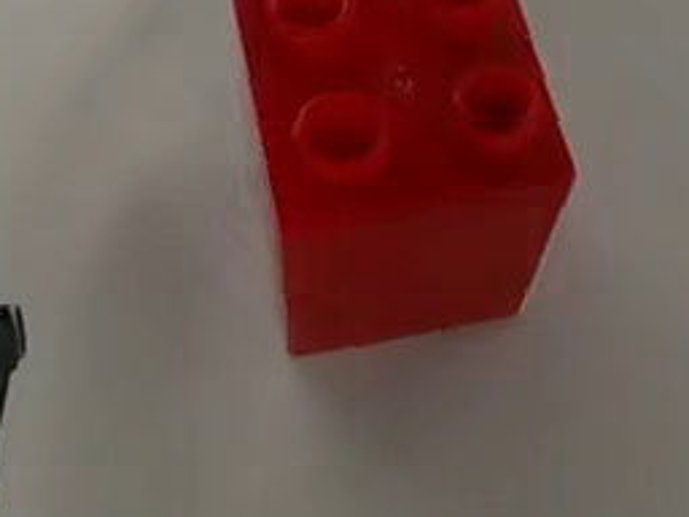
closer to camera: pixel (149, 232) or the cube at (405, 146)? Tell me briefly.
the cube at (405, 146)
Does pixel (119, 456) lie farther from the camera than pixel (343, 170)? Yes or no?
yes
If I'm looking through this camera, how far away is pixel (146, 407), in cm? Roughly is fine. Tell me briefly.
Approximately 13cm.
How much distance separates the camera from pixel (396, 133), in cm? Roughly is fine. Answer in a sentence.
That's 11cm.
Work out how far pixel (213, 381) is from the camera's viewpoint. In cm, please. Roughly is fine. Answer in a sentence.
Pixel (213, 381) sits about 14cm away.
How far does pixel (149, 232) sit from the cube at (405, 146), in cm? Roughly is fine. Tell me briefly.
Best guess: 5cm.
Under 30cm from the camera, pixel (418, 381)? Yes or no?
yes
